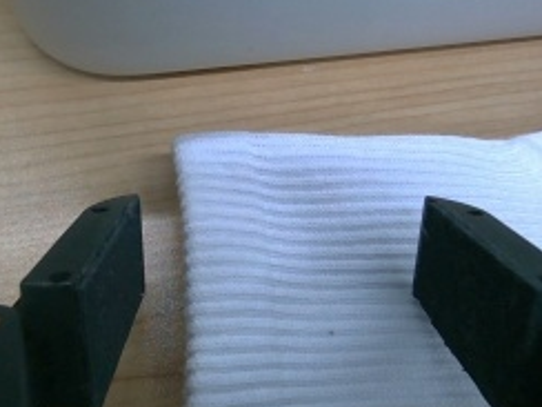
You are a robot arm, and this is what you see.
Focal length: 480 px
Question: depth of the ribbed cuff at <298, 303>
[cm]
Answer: 14.6cm from the camera.

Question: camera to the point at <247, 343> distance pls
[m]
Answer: Estimated at 0.135m.

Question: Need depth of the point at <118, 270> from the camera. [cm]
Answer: About 8.9cm from the camera.

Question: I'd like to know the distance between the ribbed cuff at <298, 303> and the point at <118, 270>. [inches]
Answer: Looks like 2.8in.

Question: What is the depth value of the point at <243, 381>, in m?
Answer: 0.131m.

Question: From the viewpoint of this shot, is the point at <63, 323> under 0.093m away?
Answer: Yes

